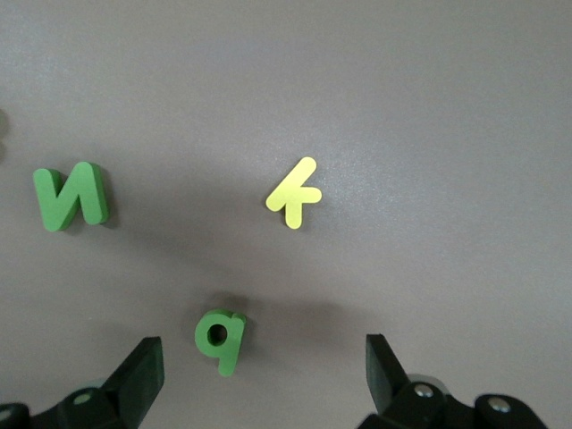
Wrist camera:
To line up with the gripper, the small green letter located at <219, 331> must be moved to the right in this image.
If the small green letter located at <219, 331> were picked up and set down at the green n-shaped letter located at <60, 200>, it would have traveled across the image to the left.
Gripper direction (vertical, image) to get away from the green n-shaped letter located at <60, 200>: down.
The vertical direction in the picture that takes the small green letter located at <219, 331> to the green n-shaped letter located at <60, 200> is up.
